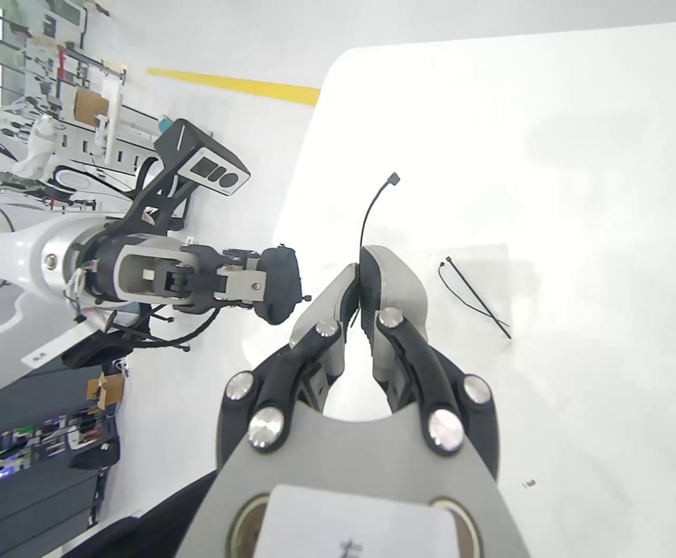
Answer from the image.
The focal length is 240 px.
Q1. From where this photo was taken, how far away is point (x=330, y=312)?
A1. Roughly 4 inches

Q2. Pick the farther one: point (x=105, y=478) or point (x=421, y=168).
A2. Point (x=105, y=478)

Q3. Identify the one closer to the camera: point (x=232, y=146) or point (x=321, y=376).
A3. Point (x=321, y=376)

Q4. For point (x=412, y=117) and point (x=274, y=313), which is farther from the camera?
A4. Point (x=412, y=117)

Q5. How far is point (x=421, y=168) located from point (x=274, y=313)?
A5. Roughly 10 inches

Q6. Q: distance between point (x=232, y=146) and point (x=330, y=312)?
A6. Roughly 95 inches

